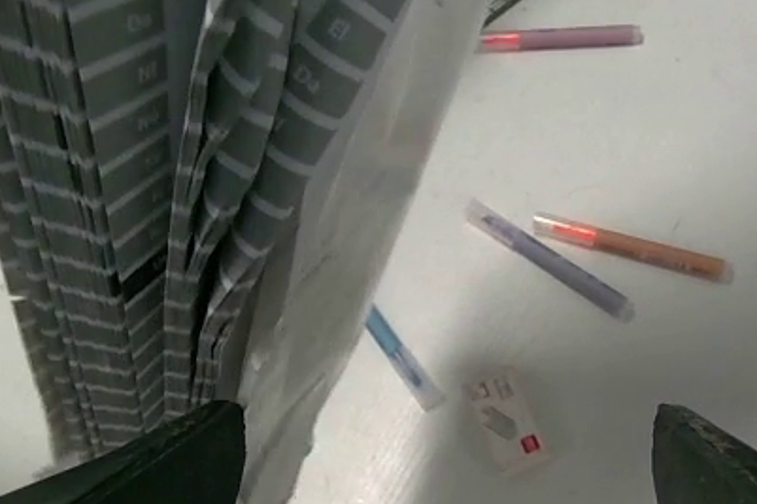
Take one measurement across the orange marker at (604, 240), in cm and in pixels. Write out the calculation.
Real size ≈ 12.0 cm
Endpoints: (532, 223), (730, 272)
Size in the image = √((730 − 532)² + (272 − 223)²) = 204 px
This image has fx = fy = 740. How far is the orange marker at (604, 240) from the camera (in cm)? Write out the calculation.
Depth = focal length × real size / size in the image = 740 × 12.0 / 204 = 43.5 cm
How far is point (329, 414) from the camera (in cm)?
43.0
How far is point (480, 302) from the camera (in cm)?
44.4
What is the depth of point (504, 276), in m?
0.45
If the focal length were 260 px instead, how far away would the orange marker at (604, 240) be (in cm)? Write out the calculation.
Depth = focal length × real size / size in the image = 260 × 12.0 / 204 = 15.3 cm
